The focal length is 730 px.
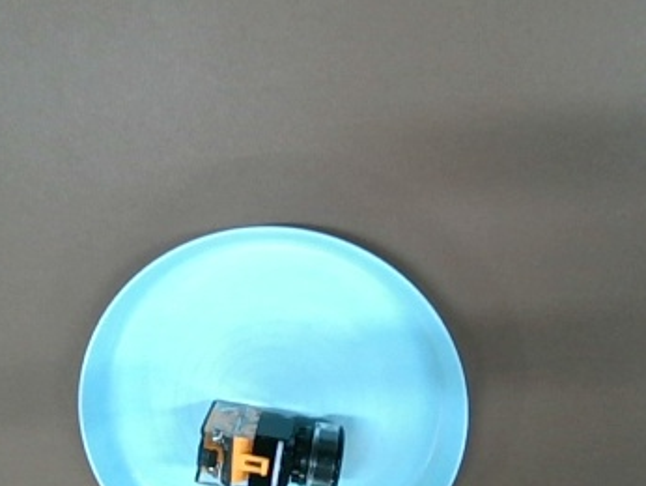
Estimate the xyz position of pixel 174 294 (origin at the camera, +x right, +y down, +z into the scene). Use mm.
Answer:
(-70, 25, 343)

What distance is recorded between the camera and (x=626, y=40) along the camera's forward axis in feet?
1.06

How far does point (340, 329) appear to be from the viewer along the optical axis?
346 millimetres

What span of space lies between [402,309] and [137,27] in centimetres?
17.3

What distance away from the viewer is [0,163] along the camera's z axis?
343mm

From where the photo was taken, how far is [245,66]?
1.087 ft

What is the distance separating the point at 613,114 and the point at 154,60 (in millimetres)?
207

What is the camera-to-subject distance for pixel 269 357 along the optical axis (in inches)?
13.78

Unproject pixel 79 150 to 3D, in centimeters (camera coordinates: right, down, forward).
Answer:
(-11.1, -4.2, 34.0)

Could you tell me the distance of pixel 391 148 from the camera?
0.34m

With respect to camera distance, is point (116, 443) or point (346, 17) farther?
point (116, 443)

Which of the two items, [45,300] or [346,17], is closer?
[346,17]

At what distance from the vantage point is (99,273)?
0.35m

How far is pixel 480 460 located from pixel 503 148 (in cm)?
15.6

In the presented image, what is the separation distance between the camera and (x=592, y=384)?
0.35m

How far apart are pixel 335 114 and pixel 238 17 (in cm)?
5.9

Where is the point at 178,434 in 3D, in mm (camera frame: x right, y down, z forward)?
(-73, 96, 358)

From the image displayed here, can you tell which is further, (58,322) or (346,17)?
(58,322)

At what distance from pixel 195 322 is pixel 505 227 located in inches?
6.04

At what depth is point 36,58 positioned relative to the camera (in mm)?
334

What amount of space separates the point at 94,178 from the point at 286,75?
0.10 metres
